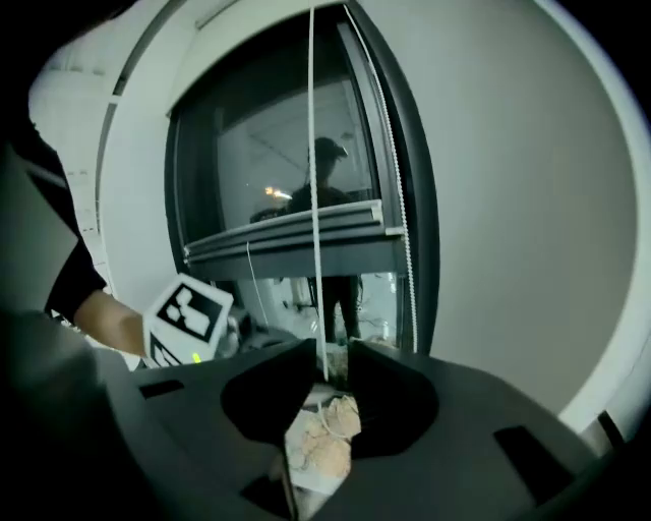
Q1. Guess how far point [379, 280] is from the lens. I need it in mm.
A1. Around 437 mm

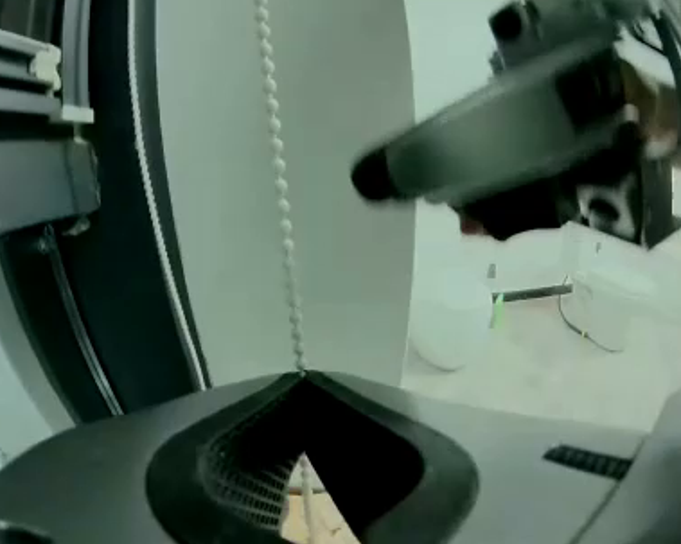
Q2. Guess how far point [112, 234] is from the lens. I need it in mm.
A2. Around 202 mm

